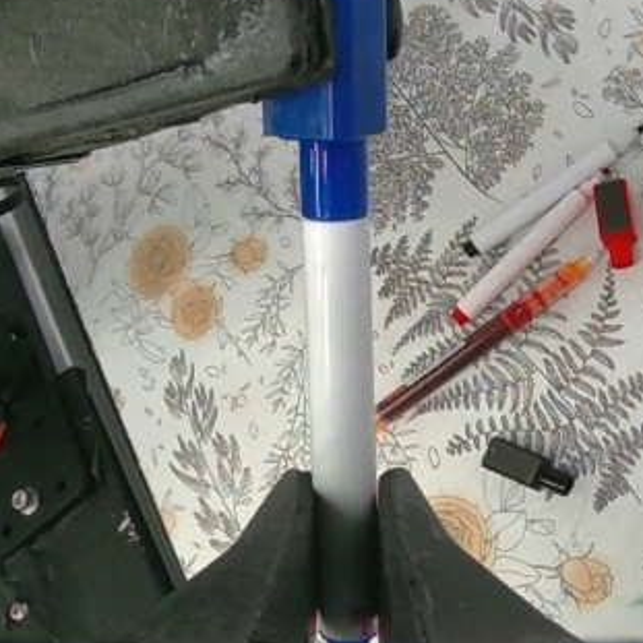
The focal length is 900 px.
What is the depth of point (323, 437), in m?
0.12
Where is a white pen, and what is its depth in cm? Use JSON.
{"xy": [608, 149], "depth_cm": 35.7}
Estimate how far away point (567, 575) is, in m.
0.33
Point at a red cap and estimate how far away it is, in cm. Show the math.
Position in the image: (615, 205)
Edges: (609, 180), (624, 268)
Size in pixels = √((624 - 609)² + (268 - 180)²) = 89 px
Actual size ≈ 3.5 cm
Depth = focal length · actual size / size in pixels = 900 · 3.5 / 89 = 35.4 cm
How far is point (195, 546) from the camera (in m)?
0.41
